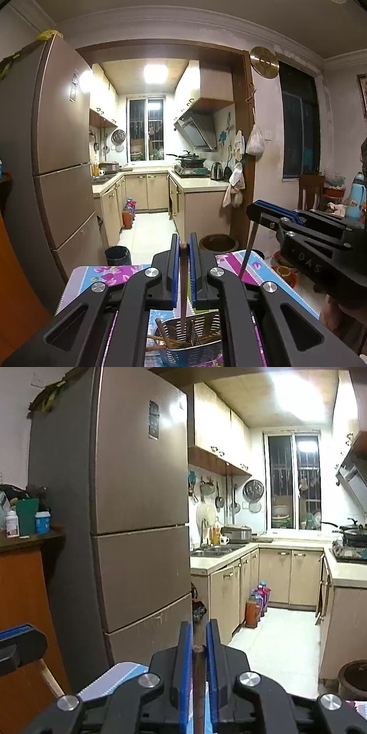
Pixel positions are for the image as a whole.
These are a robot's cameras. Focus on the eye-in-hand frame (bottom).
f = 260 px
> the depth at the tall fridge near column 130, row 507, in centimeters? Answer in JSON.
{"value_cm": 93.5}
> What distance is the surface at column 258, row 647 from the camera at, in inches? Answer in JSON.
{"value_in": 84.0}
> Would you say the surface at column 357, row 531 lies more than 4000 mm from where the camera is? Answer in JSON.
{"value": false}
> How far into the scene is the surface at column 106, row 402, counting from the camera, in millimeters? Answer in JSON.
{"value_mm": 782}
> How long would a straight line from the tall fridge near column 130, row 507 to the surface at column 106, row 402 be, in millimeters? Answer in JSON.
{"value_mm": 401}
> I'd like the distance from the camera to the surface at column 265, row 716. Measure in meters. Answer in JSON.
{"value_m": 0.057}
